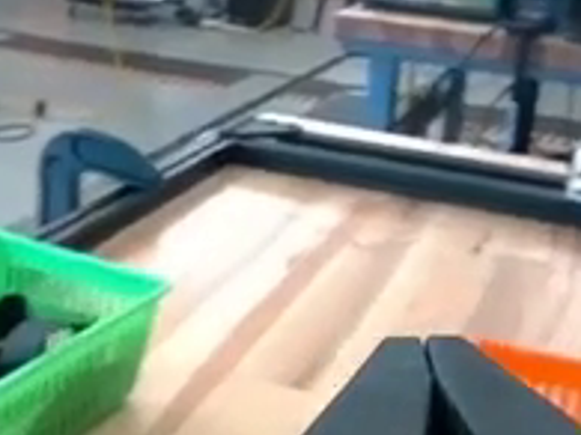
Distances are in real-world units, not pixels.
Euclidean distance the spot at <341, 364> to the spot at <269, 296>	0.3 feet.
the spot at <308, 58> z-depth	16.6 feet.
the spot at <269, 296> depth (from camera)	1.9 feet.
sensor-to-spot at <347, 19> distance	6.1 feet.
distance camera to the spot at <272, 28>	17.8 feet.
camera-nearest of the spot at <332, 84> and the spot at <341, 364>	The spot at <341, 364>.
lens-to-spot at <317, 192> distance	2.5 feet.
